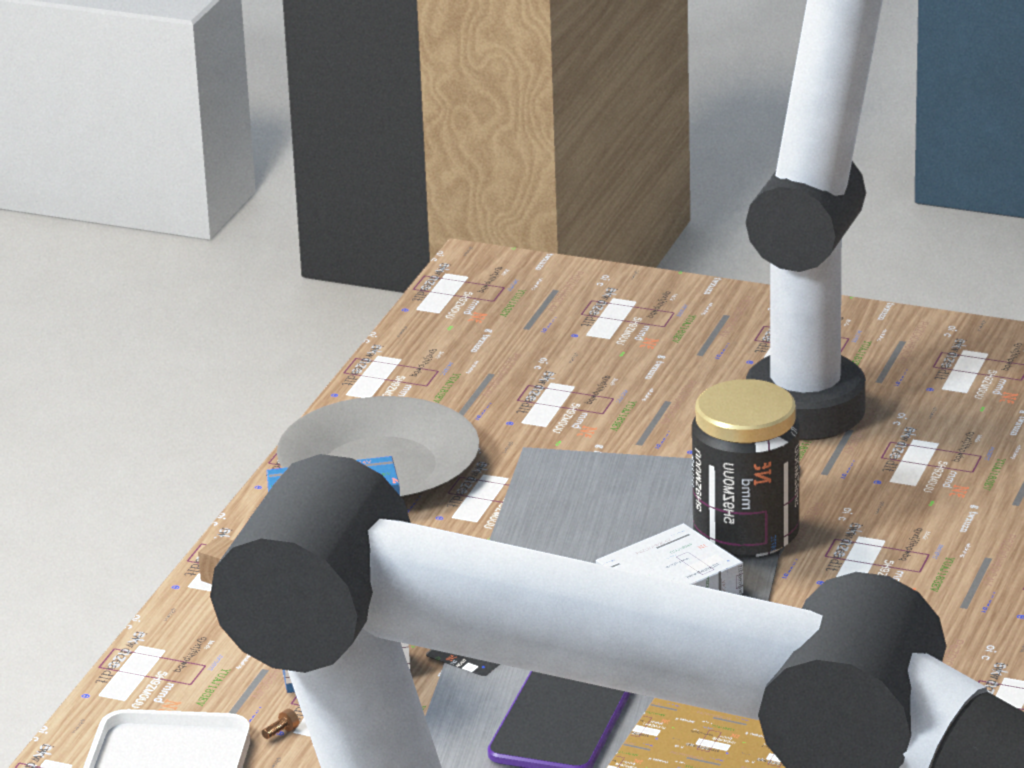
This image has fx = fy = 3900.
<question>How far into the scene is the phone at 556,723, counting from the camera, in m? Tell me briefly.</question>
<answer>Maybe 2.7 metres.</answer>
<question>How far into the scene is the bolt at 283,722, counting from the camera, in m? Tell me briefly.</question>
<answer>Maybe 2.8 metres.</answer>
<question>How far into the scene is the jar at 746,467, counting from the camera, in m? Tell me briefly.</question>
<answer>Maybe 2.9 metres.</answer>
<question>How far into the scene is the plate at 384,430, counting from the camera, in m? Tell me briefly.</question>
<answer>Maybe 3.1 metres.</answer>
